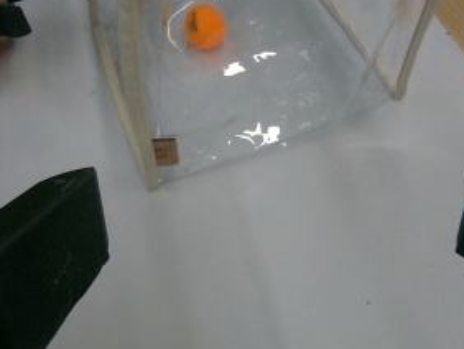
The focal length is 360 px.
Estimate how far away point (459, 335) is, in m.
0.258
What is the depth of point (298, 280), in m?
0.274
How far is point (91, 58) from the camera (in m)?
0.361
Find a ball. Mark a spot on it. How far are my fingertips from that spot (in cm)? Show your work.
Where the fingertips would meet: at (284, 206), depth ≈ 11.2 cm
Ball: at (204, 27), depth ≈ 35.0 cm
Forward = object depth − fingertip depth = 35.0 − 11.2 = 23.8 cm
Right of the fingertips ≈ -5.9 cm
Down from the fingertips ≈ -16.2 cm
Distance = √(forward² + right² + down²) = √(23.8² + (-5.9)² + (-16.2)²) = 29.4 cm
